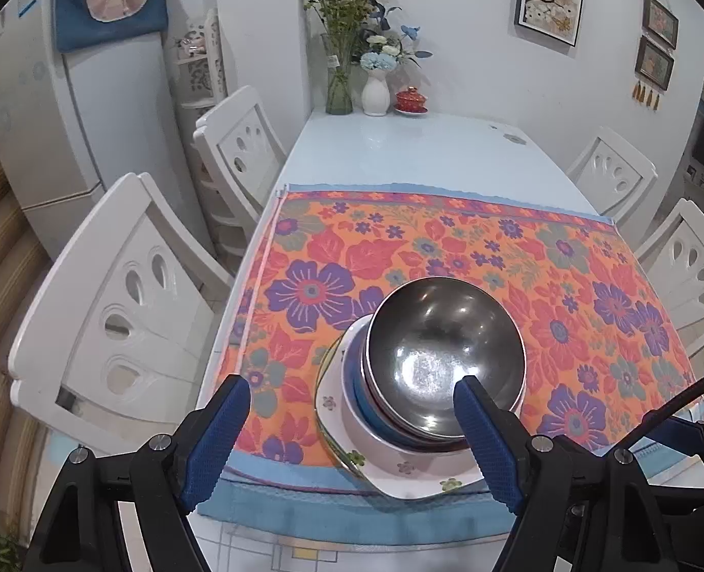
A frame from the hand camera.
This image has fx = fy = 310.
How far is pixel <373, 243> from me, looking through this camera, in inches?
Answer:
18.2 in
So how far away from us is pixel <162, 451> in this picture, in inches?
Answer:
2.6 in
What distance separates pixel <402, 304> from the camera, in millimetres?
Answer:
224 mm
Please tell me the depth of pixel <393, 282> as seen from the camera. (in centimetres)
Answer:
41.1 cm
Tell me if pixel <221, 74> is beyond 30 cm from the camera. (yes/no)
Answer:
Yes
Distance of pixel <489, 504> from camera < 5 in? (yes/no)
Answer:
No
